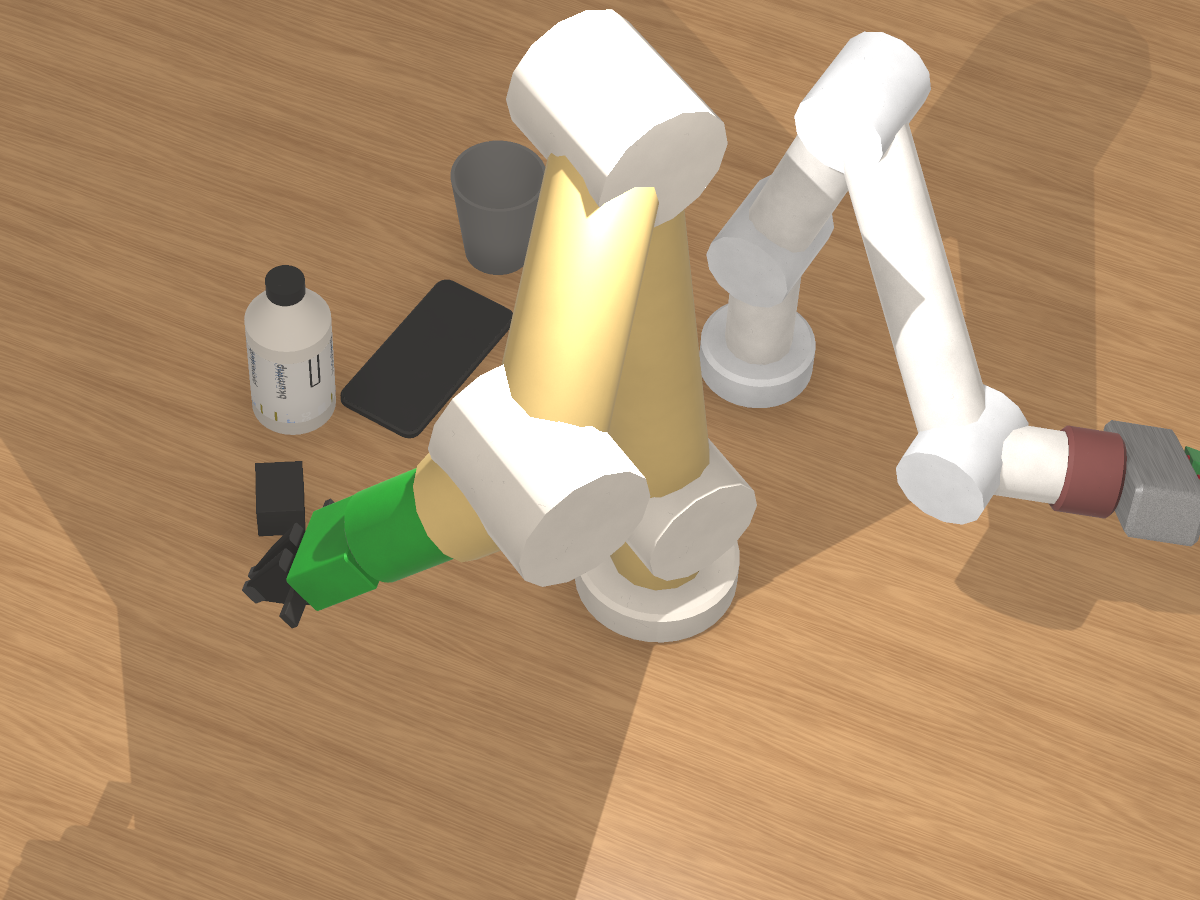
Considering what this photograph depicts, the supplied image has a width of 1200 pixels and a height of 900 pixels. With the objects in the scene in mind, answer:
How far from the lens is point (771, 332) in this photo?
2.302m

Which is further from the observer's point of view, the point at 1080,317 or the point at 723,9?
the point at 723,9

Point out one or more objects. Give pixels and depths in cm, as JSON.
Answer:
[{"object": "cup", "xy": [496, 203], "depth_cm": 243.8}, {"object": "block", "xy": [279, 497], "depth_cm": 224.1}]

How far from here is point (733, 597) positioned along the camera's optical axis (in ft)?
7.325

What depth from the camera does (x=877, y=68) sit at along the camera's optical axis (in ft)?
6.787

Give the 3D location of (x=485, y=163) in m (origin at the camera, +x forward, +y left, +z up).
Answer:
(2.405, 0.093, 0.233)

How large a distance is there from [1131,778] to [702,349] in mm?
482

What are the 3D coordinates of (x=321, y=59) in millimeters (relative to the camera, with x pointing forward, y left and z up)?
(2570, 242, 340)

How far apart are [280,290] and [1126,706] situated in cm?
70.2

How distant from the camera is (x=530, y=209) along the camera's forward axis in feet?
7.753

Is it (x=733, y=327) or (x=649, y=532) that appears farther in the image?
(x=733, y=327)

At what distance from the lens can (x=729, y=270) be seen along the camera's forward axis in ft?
7.366

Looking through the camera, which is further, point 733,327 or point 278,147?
point 278,147

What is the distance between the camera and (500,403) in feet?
5.790

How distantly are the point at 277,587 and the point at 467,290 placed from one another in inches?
22.01

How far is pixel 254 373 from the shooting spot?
2278mm

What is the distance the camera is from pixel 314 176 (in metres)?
2.486

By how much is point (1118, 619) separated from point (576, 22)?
719mm
